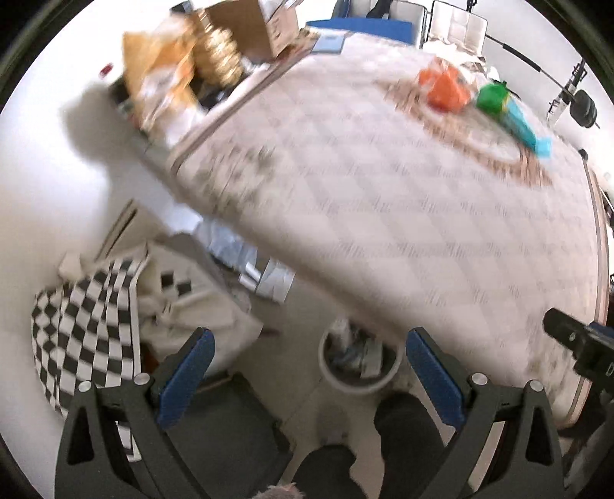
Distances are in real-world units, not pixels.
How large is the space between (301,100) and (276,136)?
0.343 ft

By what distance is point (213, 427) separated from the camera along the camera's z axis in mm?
516

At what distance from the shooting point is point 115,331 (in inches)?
14.96

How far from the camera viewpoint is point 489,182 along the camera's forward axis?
0.849 feet

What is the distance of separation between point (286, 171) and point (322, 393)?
817 mm

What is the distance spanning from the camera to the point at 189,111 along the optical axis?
315mm

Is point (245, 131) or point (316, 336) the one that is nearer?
point (245, 131)

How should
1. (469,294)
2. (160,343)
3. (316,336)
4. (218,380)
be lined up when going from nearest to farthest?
(469,294) < (160,343) < (218,380) < (316,336)

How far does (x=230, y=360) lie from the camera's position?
0.534m

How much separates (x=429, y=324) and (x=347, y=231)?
0.455 ft

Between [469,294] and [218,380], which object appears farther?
[218,380]

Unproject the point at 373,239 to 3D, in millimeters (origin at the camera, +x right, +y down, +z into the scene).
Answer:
(73, -22, 256)

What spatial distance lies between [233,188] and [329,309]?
0.694 metres

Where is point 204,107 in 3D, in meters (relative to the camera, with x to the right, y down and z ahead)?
(-0.205, -0.300, 0.359)

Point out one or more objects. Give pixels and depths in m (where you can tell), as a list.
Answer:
- white round trash bin [355, 380]: 0.641 m
- black-and-white checkered cloth [84, 318]

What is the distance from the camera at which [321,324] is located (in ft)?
2.919

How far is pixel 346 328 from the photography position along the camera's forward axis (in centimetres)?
63.1

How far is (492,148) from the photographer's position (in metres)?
0.278
